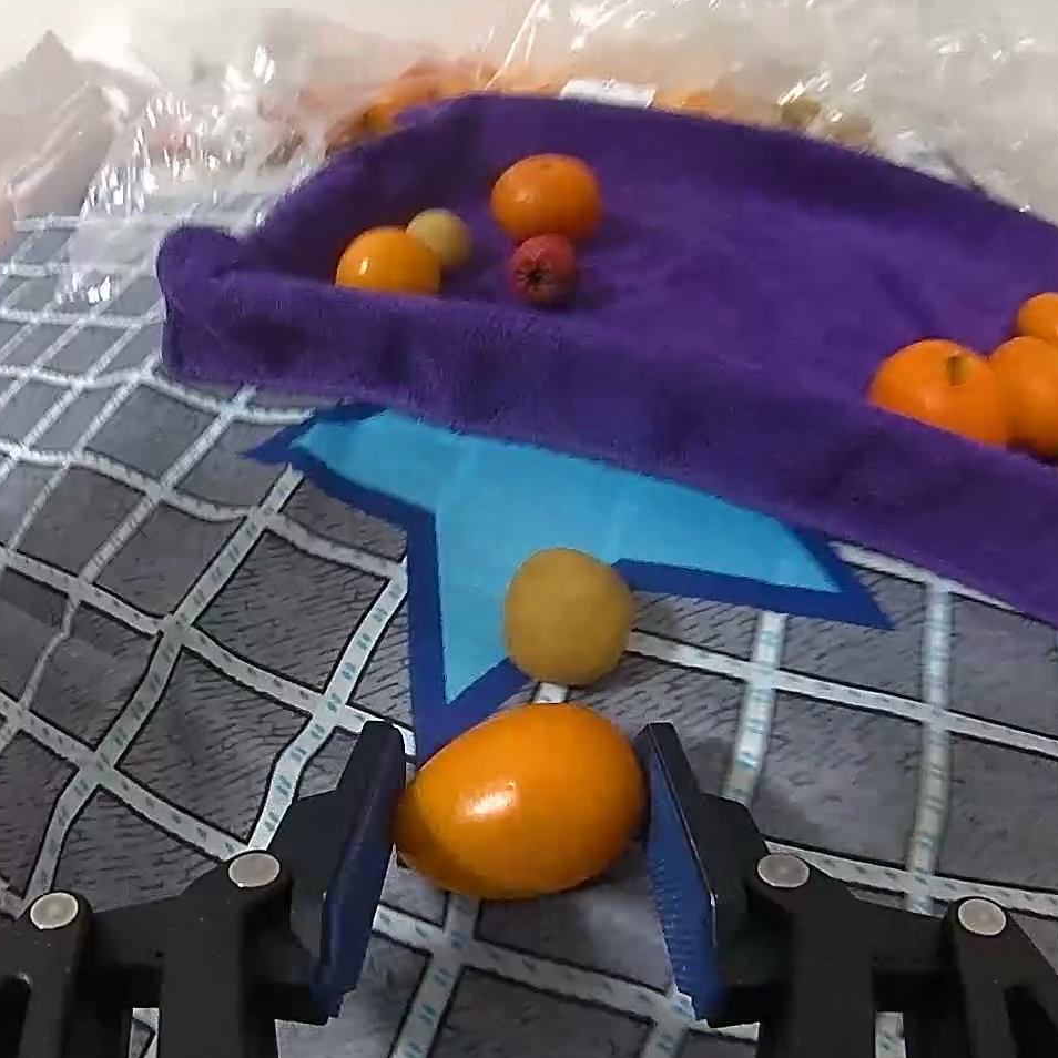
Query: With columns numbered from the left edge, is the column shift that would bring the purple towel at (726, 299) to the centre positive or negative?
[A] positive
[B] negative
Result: [B] negative
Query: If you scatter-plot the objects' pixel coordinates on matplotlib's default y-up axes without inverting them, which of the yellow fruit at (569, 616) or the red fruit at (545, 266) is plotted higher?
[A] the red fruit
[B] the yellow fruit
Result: [B] the yellow fruit
